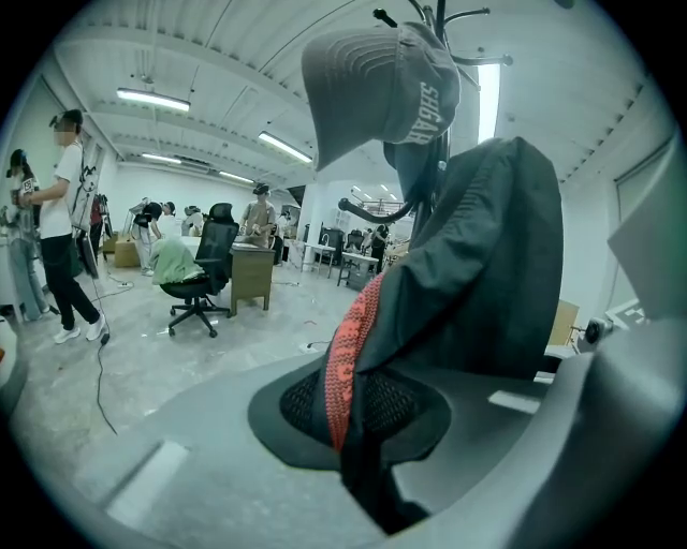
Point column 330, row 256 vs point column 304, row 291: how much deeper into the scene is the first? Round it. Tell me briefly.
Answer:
Roughly 1.5 m.
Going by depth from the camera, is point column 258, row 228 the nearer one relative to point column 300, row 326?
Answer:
no
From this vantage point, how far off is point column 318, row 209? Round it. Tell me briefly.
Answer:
Its depth is about 4.5 m.
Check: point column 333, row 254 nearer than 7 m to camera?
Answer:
yes
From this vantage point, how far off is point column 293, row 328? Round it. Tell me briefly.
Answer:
Its depth is about 1.7 m.
